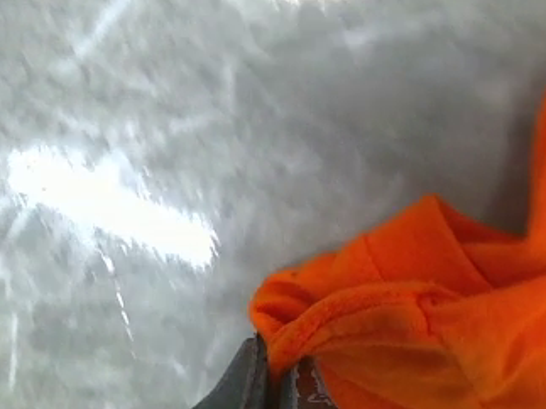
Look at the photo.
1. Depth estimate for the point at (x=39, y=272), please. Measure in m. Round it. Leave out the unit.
0.16
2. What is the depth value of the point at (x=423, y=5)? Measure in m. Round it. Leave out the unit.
0.14
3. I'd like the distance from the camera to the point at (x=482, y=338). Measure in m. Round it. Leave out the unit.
0.14
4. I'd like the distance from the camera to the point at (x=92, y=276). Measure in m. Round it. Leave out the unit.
0.16
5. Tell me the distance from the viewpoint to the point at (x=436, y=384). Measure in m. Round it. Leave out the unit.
0.14
